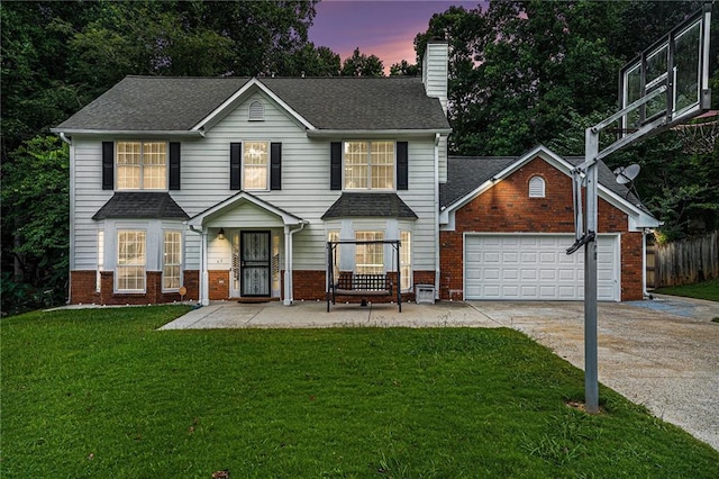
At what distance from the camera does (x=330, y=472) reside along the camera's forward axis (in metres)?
3.23

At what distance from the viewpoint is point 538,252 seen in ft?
42.0

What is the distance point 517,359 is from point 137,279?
10962 millimetres

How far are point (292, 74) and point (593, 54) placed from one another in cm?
1815

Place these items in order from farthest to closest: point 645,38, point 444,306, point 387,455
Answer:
point 645,38 → point 444,306 → point 387,455

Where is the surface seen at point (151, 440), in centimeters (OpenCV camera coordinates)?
(-197, 189, 379)

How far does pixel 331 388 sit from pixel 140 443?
2088 mm

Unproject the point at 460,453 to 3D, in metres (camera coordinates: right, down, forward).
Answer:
(0.87, 1.85, 3.48)

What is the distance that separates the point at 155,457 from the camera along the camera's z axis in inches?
138

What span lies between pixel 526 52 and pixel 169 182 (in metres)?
22.3

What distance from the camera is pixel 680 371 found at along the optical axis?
226 inches

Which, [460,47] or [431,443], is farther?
[460,47]

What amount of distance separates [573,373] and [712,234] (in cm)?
1515

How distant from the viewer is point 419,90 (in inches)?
582

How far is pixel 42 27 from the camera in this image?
62.7 ft

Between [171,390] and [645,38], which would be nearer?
[171,390]

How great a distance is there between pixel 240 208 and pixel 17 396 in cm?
760

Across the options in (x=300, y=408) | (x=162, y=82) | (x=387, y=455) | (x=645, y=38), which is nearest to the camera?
(x=387, y=455)

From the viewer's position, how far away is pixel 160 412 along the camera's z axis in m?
4.39

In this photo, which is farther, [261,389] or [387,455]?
[261,389]

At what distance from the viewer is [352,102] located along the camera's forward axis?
14.1 meters

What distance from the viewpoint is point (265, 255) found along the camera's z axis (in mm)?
12906

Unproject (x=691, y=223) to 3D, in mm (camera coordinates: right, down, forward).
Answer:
(15780, -774, 19094)
